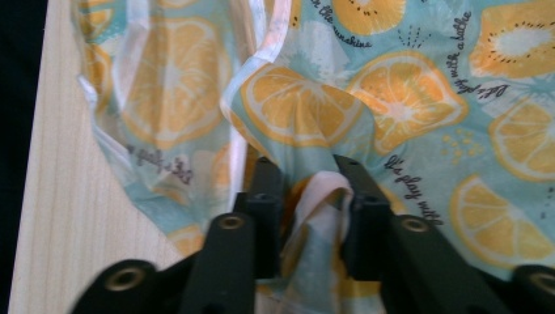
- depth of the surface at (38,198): 0.110 meters
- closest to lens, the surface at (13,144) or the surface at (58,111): The surface at (58,111)
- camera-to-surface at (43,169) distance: 0.113 meters
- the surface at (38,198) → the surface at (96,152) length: 0.027 meters
